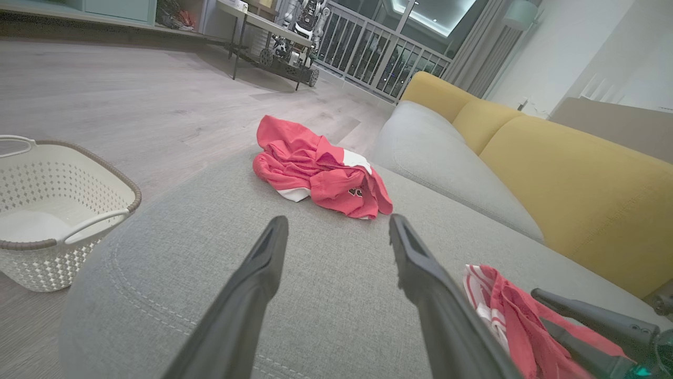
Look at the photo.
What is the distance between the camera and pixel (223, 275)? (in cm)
21.9cm.
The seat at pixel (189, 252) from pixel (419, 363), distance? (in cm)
22.4cm.
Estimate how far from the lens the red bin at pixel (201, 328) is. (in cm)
Can't see any red bin.
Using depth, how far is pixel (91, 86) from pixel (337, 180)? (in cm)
139.9cm.
